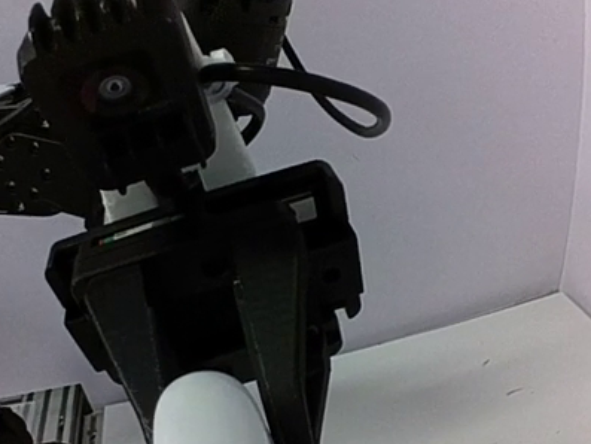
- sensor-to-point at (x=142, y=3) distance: 9 centimetres.
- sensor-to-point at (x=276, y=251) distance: 14 centimetres.
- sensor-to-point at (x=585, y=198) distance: 66 centimetres.
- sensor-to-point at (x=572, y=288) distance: 73 centimetres.
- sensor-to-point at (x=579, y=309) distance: 68 centimetres.
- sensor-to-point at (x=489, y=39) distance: 56 centimetres.
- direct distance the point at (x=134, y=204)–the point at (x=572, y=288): 76 centimetres.
